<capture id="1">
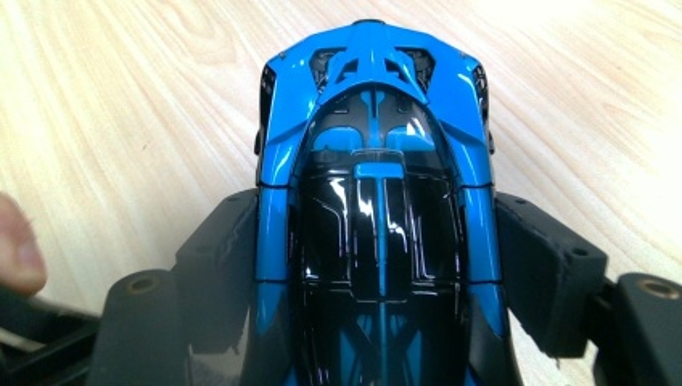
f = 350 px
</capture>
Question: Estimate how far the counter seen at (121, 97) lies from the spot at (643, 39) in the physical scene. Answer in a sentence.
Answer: The Euclidean distance from the spot at (643, 39) to the counter seen at (121, 97) measures 35.4 cm.

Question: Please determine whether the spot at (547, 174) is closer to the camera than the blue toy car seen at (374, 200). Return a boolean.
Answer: False

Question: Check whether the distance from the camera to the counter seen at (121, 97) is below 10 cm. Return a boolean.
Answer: False

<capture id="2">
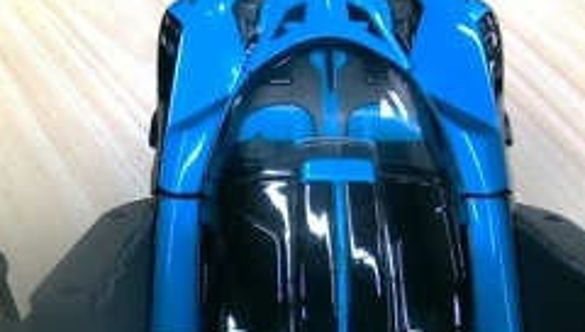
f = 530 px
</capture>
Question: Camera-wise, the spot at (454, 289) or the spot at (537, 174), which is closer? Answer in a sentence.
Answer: Out of the spot at (454, 289) and the spot at (537, 174), closest to the camera is the spot at (454, 289).

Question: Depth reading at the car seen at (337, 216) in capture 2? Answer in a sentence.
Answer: The range from the camera to the car seen at (337, 216) in capture 2 is 8.1 cm.

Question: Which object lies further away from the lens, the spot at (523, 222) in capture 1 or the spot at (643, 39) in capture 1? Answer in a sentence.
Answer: Between the spot at (523, 222) in capture 1 and the spot at (643, 39) in capture 1, the one lying at greater depth is the spot at (643, 39) in capture 1.

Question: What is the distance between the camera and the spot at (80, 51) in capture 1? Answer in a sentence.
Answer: The depth at the spot at (80, 51) in capture 1 is 25.2 cm.

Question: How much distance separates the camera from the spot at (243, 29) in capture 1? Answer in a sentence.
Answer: Along the camera's viewing axis, the spot at (243, 29) in capture 1 is 25.2 cm out.

